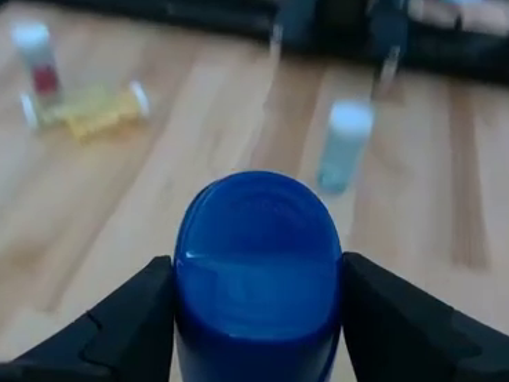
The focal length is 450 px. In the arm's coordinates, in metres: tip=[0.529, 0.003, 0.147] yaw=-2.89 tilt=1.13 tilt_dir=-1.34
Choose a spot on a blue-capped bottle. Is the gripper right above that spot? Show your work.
Blue-capped bottle: pixel (257, 279)
Going straight down, the gripper lands at: (252, 277)
Offset right in the image ≈ 0.000 m
Offset up in the image ≈ -0.007 m
Image right, in the arm's axes = (cos(yaw), sin(yaw)) = (cos(-2.89), sin(-2.89)) = (-0.969, -0.249)
Image up, in the arm's axes = (-sin(yaw), cos(yaw)) = (0.249, -0.969)
Move = offset right × image right + offset up × image up = 0.000 × (-0.969, -0.249) + (-0.007) × (0.249, -0.969) = (-0.002, 0.007) m
Goal = tip + move = (0.529, 0.003) + (-0.002, 0.007) = (0.527, 0.010) m
Length of the move = √((-0.002)² + 0.007²) = 0.007 m
Lined up (within 0.02 m)? 0.007 < 0.02, so yes
